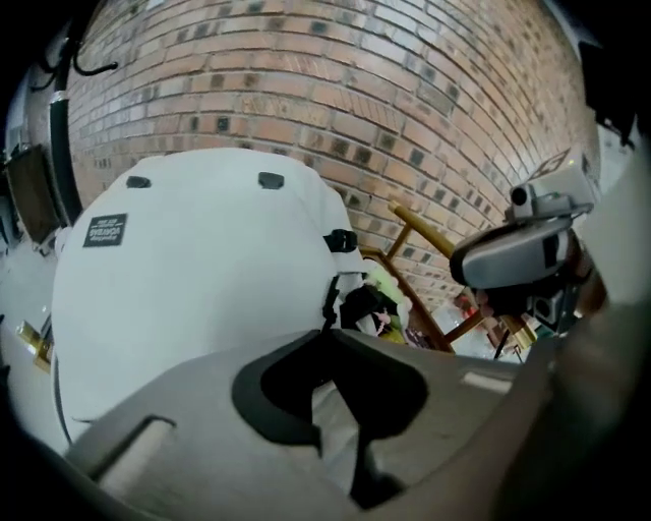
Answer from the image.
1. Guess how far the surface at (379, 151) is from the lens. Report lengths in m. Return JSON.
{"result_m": 0.349}
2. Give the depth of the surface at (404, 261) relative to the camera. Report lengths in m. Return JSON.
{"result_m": 0.587}
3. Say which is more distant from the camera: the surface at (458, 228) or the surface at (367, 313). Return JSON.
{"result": "surface at (458, 228)"}
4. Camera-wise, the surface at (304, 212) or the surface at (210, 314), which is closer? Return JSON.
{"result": "surface at (210, 314)"}
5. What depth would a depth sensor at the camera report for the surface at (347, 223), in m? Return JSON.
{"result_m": 0.232}
